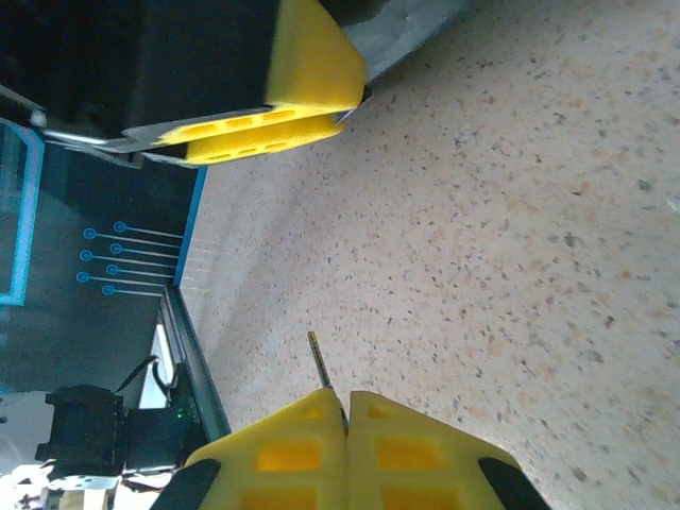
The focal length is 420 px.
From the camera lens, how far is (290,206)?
1.097ft

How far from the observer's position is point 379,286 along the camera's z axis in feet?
0.737

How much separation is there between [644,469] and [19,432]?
43.7 cm

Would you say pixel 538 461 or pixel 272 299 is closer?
pixel 538 461

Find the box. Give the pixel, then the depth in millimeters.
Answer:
[159,65], 101 millimeters

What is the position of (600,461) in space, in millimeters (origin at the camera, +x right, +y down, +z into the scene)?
(78, 61, 123)

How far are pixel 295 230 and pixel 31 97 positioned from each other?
0.742 ft

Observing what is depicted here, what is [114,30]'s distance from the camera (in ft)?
0.341

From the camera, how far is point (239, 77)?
0.348 feet

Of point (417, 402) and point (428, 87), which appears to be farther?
point (428, 87)

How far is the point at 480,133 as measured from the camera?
180 mm

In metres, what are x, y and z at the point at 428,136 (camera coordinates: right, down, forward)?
(0.044, -0.062, 0.208)

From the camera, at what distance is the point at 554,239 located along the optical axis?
0.477 feet

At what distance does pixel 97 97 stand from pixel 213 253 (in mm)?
410

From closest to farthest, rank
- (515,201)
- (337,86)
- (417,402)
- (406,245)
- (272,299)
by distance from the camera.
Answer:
(337,86)
(515,201)
(417,402)
(406,245)
(272,299)

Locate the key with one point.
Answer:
(318,361)

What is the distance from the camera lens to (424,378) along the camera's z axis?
18.8cm

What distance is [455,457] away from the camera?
0.063 m

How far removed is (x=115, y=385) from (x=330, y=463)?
819mm
